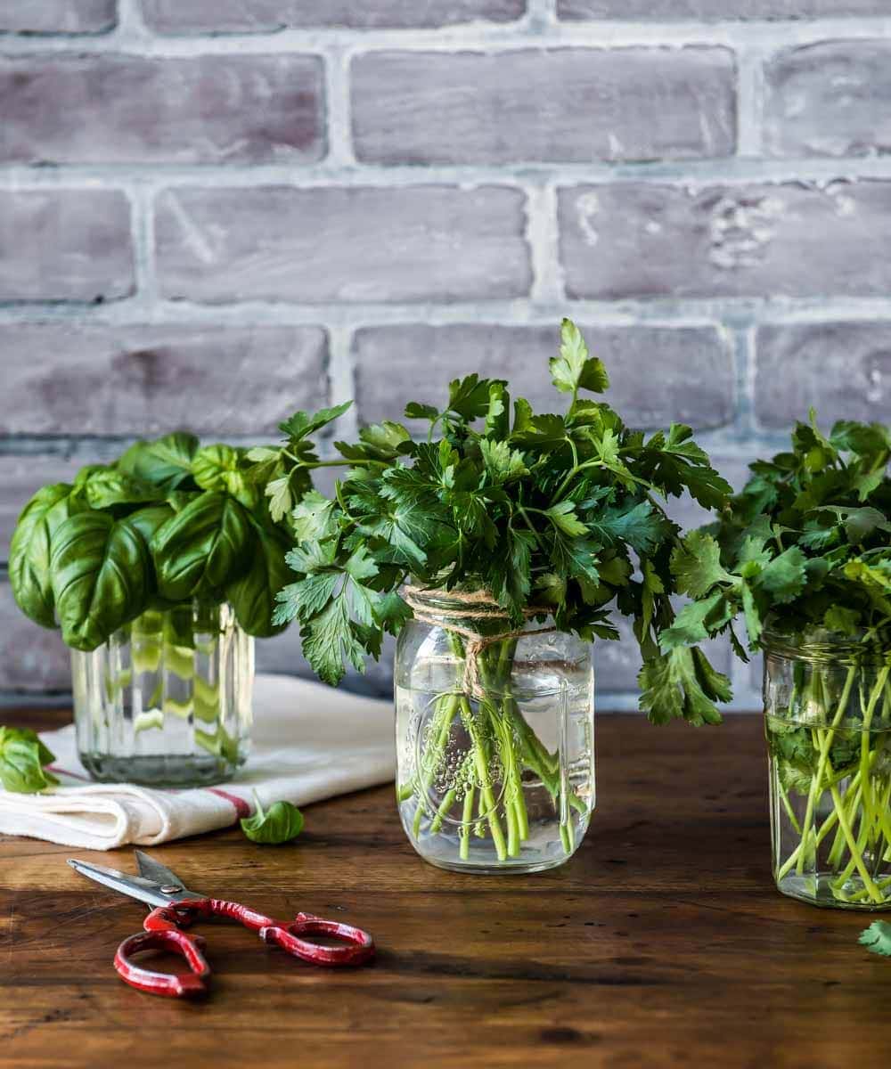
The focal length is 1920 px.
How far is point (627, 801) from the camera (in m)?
0.913
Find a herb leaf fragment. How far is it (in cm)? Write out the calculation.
Position in the image: (273, 823)
Edge pixels: (241, 825), (303, 820)
Apparent size = √((303 − 241)² + (825 − 820)²) = 62 px
Actual size ≈ 2.8 cm
Depth = focal length × actual size ÷ apparent size = 1920 × 2.8 ÷ 62 = 86.7 cm
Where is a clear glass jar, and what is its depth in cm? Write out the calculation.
Position in the image: (491, 738)
Edge pixels: (472, 602), (512, 871)
Apparent size = √((512 − 472)² + (871 − 602)²) = 272 px
Actual size ≈ 11.5 cm
Depth = focal length × actual size ÷ apparent size = 1920 × 11.5 ÷ 272 = 81.2 cm
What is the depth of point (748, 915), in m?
0.769
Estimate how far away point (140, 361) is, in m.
1.100
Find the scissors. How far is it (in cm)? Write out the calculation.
Position in the image: (206, 908)
Edge pixels: (69, 862), (372, 955)
Apparent size = √((372 − 69)² + (955 − 862)²) = 317 px
Actual size ≈ 12.3 cm
Depth = focal length × actual size ÷ apparent size = 1920 × 12.3 ÷ 317 = 74.5 cm
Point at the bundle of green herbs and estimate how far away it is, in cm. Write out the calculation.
Position in the image: (500, 546)
Edge pixels: (273, 512), (671, 572)
Apparent size = √((671 − 273)² + (572 − 512)²) = 402 px
Actual size ≈ 16.2 cm
Depth = focal length × actual size ÷ apparent size = 1920 × 16.2 ÷ 402 = 77.4 cm
